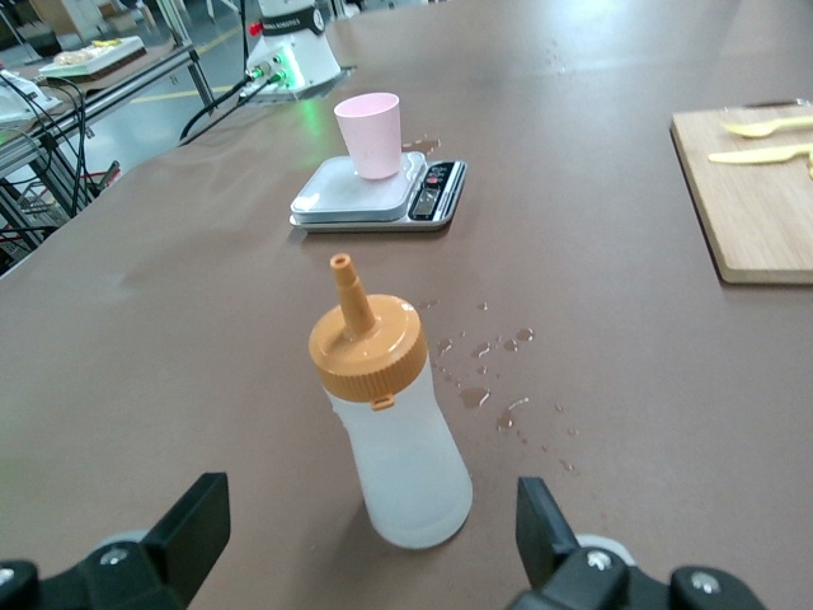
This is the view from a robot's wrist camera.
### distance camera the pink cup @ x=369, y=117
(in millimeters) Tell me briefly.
The camera is separated from the pink cup @ x=369, y=117 by 541 mm.

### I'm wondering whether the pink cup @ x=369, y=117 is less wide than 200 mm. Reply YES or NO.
YES

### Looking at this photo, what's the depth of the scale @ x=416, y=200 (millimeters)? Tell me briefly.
The camera is separated from the scale @ x=416, y=200 by 584 mm.

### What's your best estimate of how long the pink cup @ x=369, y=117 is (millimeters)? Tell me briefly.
The real-world length of the pink cup @ x=369, y=117 comes to approximately 98 mm.

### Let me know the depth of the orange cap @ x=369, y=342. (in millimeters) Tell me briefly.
Relative to the camera, the orange cap @ x=369, y=342 sits at a depth of 215 mm.

